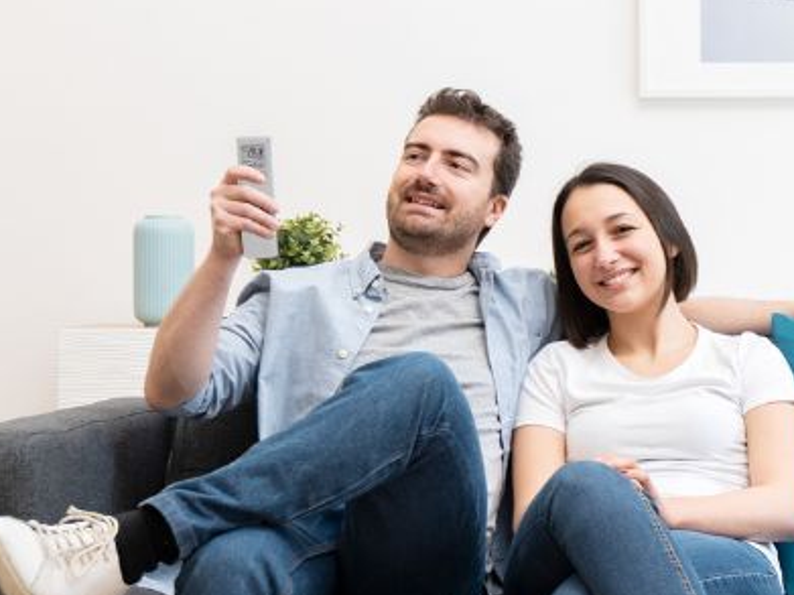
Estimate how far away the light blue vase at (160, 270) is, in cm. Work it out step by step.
Endpoints: (155, 215), (155, 326)
Actual span ≈ 21.2 cm
Apparent span = 326 - 215 = 111 px
Focal length ≈ 1800 px
Distance from the camera = focal length · actual span / apparent span = 1800 · 21.2 / 111 = 343.8 cm
